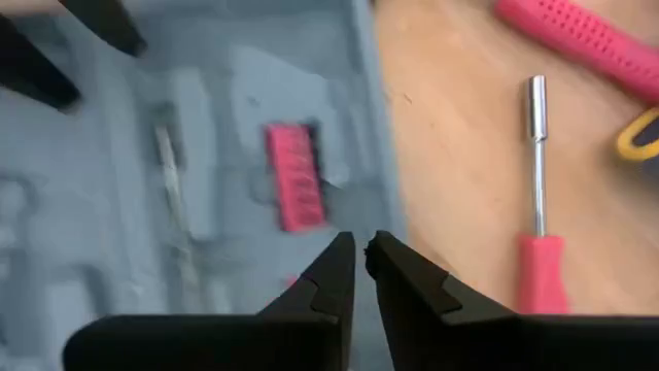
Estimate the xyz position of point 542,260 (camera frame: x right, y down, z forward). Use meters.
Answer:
(0.106, 0.037, 0.166)

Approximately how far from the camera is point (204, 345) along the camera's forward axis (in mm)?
35

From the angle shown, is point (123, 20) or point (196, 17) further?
point (196, 17)

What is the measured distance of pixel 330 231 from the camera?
172mm

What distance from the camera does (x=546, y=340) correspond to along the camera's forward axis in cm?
3.5

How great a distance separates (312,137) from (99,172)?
0.365 feet

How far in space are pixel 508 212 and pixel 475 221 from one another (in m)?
0.018

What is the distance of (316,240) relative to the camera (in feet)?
0.563

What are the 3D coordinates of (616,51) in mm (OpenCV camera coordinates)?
(142, -68, 165)

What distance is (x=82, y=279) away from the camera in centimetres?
17.1

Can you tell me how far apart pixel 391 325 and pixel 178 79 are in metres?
0.154

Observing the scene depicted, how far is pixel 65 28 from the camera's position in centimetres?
16.9

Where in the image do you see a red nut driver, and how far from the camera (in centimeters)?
[535,196], 17.2 centimeters

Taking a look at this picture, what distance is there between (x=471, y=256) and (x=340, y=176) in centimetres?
8.0

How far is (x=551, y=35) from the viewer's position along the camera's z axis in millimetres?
166

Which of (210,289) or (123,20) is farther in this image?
(210,289)

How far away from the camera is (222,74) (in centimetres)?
17.0
